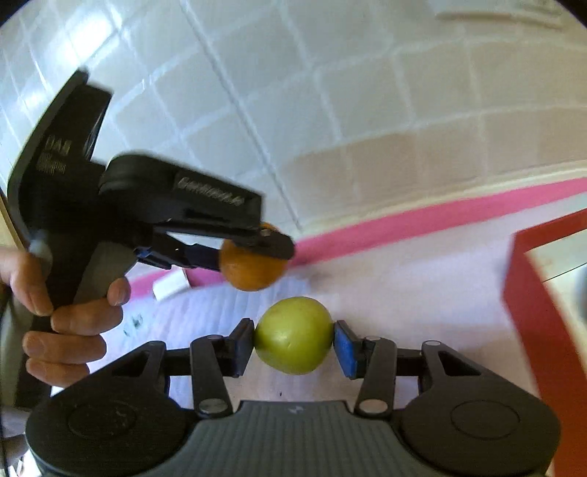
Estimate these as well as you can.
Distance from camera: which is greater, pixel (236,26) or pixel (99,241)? Pixel (236,26), by depth.
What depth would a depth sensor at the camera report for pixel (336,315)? The camera is 25.3 centimeters from pixel (336,315).
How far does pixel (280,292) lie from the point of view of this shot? About 30.5 centimeters.
